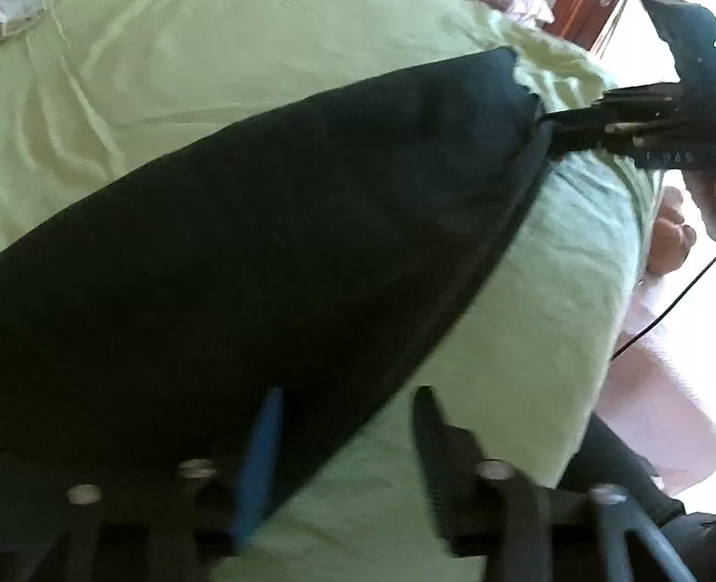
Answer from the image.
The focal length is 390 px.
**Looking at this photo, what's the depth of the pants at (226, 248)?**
14 cm.

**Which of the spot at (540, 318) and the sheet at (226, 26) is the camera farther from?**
The sheet at (226, 26).

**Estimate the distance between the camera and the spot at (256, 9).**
29 cm.

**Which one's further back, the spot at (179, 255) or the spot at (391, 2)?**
The spot at (391, 2).

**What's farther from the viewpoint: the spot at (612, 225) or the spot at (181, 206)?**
The spot at (612, 225).

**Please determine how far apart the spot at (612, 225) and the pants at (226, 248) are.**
26 cm.

